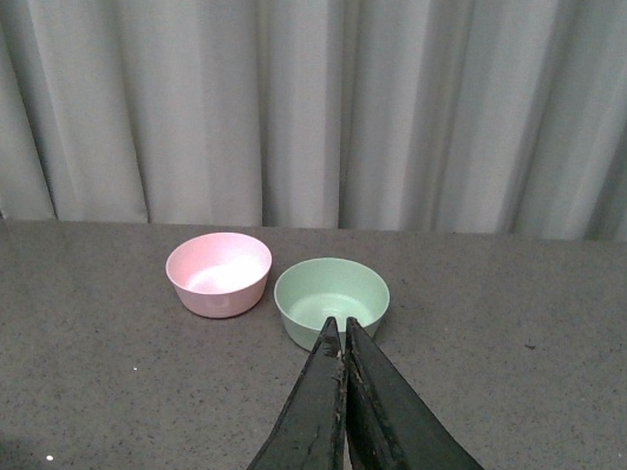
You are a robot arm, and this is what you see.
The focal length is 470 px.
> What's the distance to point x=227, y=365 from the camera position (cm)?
about 46.0 cm
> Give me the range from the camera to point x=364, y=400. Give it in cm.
about 7.7 cm
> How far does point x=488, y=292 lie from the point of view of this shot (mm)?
about 571 mm
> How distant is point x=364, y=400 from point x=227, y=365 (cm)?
about 40.7 cm
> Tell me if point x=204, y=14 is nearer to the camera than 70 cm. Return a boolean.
true
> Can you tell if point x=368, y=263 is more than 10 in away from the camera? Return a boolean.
true
